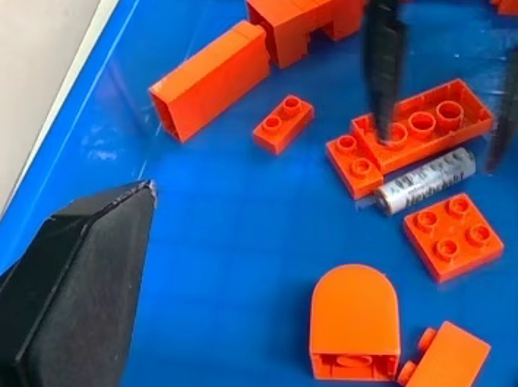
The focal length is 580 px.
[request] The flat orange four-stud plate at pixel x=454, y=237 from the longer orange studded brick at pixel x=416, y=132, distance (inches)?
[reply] 2.0 inches
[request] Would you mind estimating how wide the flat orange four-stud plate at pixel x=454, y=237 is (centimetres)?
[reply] 2.8 centimetres
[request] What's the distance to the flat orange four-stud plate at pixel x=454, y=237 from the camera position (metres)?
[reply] 0.223 metres
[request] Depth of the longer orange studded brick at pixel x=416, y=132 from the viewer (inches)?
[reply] 9.8 inches
